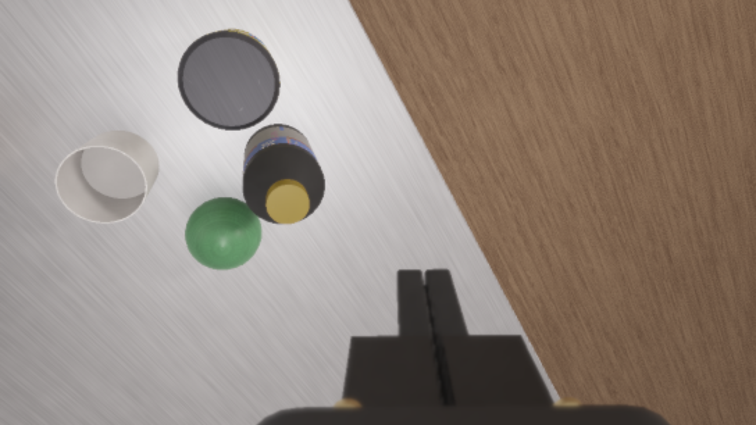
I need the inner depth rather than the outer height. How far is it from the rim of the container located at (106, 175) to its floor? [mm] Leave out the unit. 55
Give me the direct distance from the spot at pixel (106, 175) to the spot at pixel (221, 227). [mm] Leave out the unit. 116
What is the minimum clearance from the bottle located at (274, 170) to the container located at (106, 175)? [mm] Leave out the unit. 73
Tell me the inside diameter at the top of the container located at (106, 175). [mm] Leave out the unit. 61
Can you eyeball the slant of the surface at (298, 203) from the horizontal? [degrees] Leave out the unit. 0
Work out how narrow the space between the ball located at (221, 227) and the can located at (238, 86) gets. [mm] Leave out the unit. 80
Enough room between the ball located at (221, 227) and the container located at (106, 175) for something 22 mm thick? yes
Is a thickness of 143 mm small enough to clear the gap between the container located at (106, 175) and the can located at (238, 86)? no
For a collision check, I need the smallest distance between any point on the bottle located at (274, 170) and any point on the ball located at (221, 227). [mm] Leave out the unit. 16
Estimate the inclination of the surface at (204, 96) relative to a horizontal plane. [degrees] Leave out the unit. 0
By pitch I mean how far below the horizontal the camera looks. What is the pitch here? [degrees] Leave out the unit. 65
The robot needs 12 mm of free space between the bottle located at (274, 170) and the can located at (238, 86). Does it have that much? yes
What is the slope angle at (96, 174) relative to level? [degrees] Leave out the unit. 0
